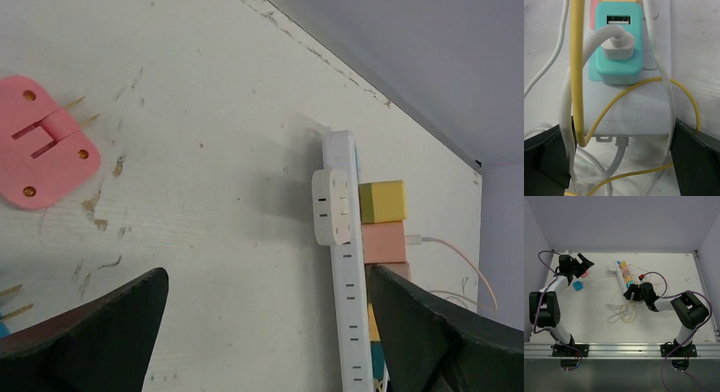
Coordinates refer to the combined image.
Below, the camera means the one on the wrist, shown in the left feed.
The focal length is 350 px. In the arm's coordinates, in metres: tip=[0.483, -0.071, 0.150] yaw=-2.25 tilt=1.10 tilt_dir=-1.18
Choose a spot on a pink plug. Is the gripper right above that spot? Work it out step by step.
Pink plug: pixel (39, 140)
Going straight down, the gripper lands at: (143, 254)
Offset right in the image ≈ -0.067 m
Offset up in the image ≈ 0.068 m
Image right, in the arm's axes = (cos(yaw), sin(yaw)) = (cos(-2.25), sin(-2.25)) = (-0.628, -0.778)
Image up, in the arm's axes = (-sin(yaw), cos(yaw)) = (0.778, -0.628)
Move = offset right · image right + offset up · image up = -0.067 · (-0.628, -0.778) + 0.068 · (0.778, -0.628) = (0.095, 0.009) m
New position = tip + move = (0.483, -0.071) + (0.095, 0.009) = (0.578, -0.062) m
Distance to move = √(0.095² + 0.009²) = 0.095 m
Lined up (within 0.02 m)? 0.095 ≥ 0.02, so no
